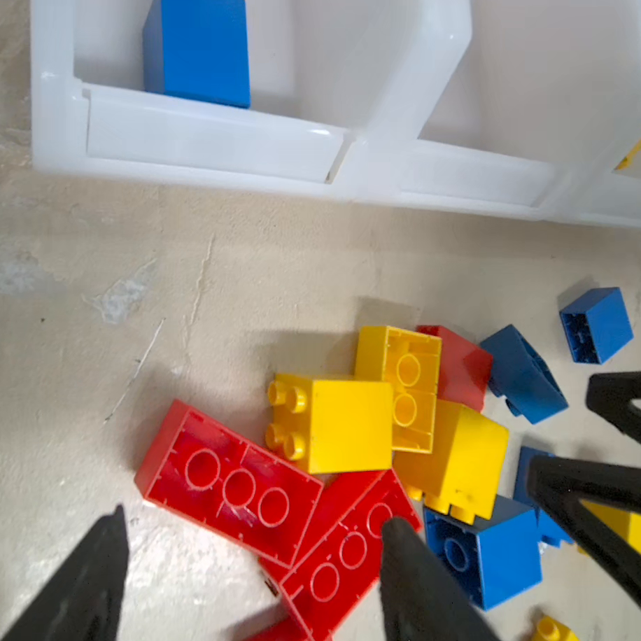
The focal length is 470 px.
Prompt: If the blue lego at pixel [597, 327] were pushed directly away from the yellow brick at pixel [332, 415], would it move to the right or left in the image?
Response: right

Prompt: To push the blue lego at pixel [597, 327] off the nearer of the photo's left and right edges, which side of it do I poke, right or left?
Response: left

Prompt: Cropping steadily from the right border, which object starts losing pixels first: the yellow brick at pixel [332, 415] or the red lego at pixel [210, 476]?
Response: the yellow brick

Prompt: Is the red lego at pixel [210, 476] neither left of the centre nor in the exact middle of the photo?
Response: no

